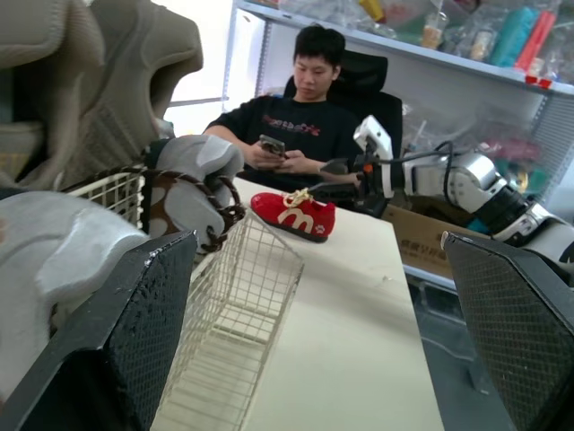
Looking at this photo, what's the depth of pixel x=390, y=304, in cm?

~50.6 cm.

Looking at this photo, what's the depth of pixel x=75, y=31, in cm?

~14.3 cm.

Range to pixel x=312, y=93, in cm?

~130.9 cm.

does pixel x=168, y=238 exceed 5 cm in distance from the camera

Yes.

